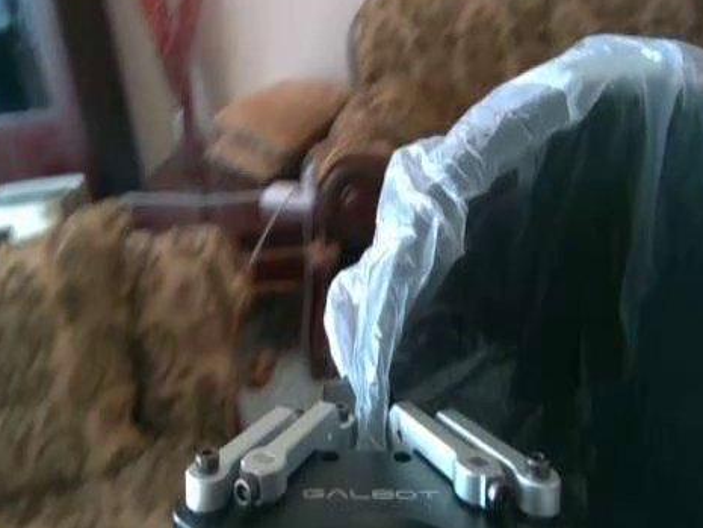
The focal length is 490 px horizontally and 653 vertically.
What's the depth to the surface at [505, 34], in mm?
1812 mm.
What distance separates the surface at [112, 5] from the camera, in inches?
85 in.
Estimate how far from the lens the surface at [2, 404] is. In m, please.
0.87 m.
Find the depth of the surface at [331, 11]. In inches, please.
83 in.
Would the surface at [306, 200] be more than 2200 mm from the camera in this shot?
No.
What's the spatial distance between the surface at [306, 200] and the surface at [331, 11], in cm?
89 cm.
